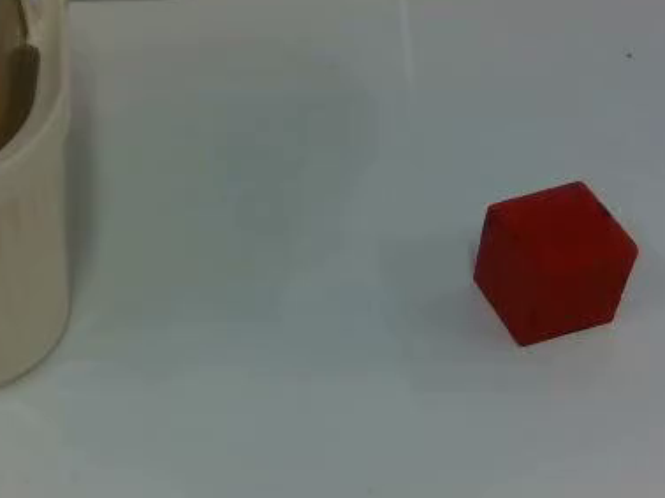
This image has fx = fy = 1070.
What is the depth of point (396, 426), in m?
0.483
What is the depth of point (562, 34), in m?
0.679
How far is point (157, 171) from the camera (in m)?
0.612
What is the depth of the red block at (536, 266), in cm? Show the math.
Actual size ≈ 7.6 cm
Opposite edges: (476, 284), (632, 240)
Size in the image = √((632 − 476)² + (284 − 240)²) = 162 px
Depth = focal length × actual size ÷ size in the image = 1070 × 7.6 ÷ 162 = 50.2 cm
